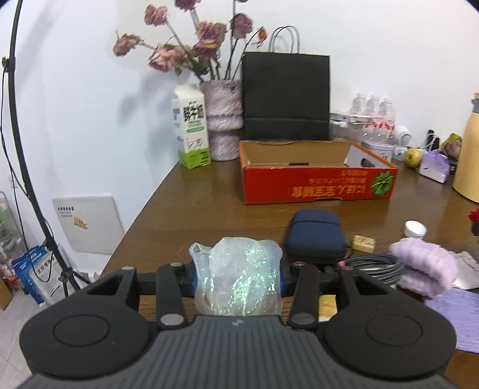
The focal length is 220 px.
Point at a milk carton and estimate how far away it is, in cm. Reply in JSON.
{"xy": [188, 100], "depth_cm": 53.2}
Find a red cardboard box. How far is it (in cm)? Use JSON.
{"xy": [295, 171], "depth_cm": 37.3}
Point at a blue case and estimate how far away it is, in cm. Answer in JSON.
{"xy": [315, 238], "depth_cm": 23.6}
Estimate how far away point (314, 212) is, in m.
0.323
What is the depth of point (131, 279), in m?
0.084
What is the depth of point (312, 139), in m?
0.621
